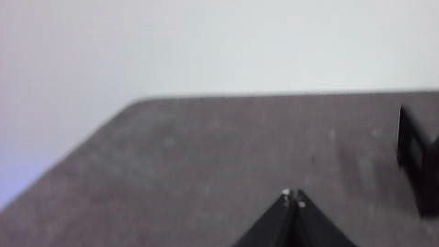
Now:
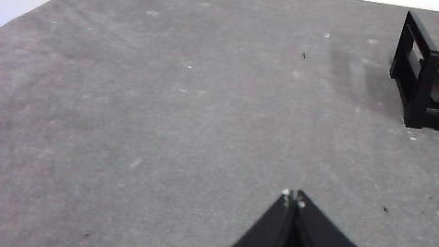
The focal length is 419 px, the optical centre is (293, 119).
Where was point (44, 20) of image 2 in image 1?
[73, 168]
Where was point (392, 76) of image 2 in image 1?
[400, 166]
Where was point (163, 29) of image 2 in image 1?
[180, 156]
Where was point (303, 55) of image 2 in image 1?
[312, 159]
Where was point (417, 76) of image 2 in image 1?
[420, 167]
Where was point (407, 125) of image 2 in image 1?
[421, 216]
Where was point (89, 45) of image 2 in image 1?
[114, 186]
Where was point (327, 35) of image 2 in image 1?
[333, 134]
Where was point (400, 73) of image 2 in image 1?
[406, 163]
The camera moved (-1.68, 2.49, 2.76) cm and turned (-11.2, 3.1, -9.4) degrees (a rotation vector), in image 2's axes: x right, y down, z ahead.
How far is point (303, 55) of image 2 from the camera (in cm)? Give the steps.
Match in image 1: (312, 159)
Lens distortion: small
With the camera's turn undone = (312, 159) rotated by (11.2, -3.1, 9.4) degrees = (289, 78)
Disparity in y = 78 - 55 = 23 px
Pixels from centre = 78 - 119 = -41 px
Depth = (focal length * move down - pixels from centre * move ahead) / disparity = (419 * 2.49 - (-41) * 2.76) / 23 = (1043.31 - (-113.16)) / 23 = 1156.47 / 23 = 50.3 cm
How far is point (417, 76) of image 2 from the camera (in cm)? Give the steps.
Match in image 1: (420, 167)
Lens distortion: small
With the camera's turn undone = (420, 167) rotated by (11.2, -3.1, 9.4) degrees = (392, 103)
Disparity in y = 103 - 76 = 27 px
Pixels from centre = 103 - 119 = -16 px
Depth = (focal length * move down - pixels from centre * move ahead) / disparity = (419 * 2.49 - (-16) * 2.76) / 27 = (1043.31 - (-44.16)) / 27 = 1087.47 / 27 = 40.3 cm
